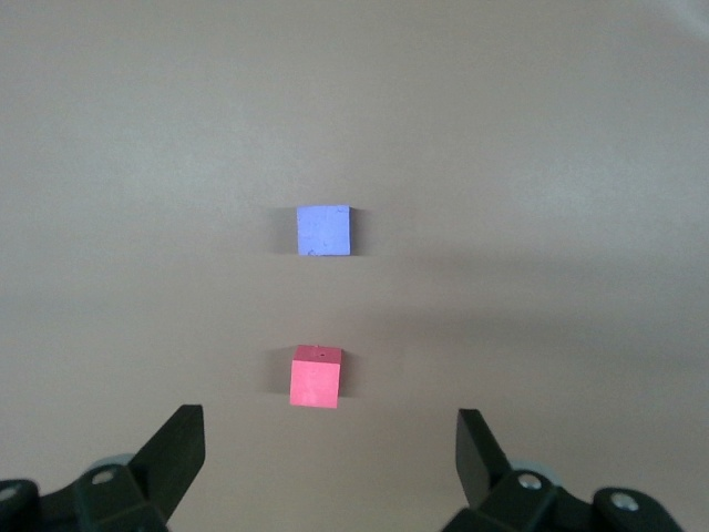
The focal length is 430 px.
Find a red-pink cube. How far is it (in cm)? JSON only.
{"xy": [316, 365], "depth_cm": 53.4}
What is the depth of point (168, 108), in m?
0.544
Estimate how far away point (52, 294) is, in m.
0.576
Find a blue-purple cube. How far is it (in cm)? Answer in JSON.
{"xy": [324, 224], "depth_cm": 50.9}
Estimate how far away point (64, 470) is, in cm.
61.3
